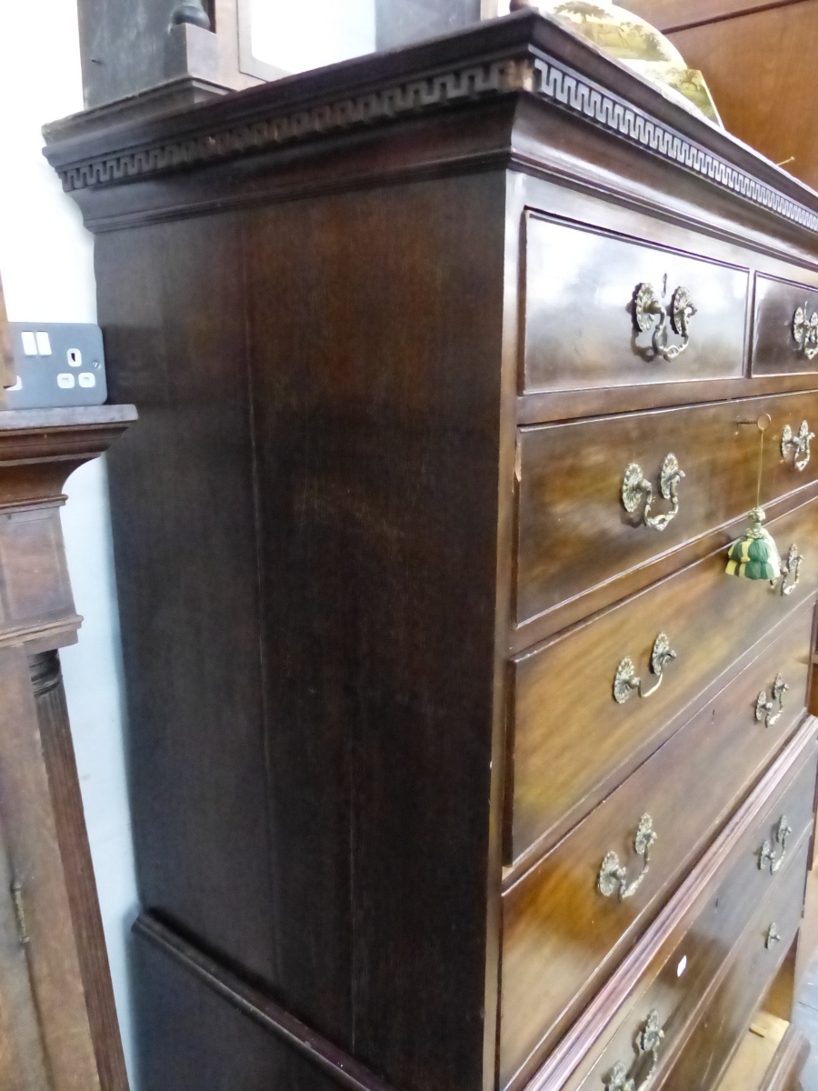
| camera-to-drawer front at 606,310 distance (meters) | 1.37 |
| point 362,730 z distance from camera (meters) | 1.45 |
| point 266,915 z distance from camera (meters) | 1.63 |
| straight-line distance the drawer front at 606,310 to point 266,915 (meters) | 0.97 |
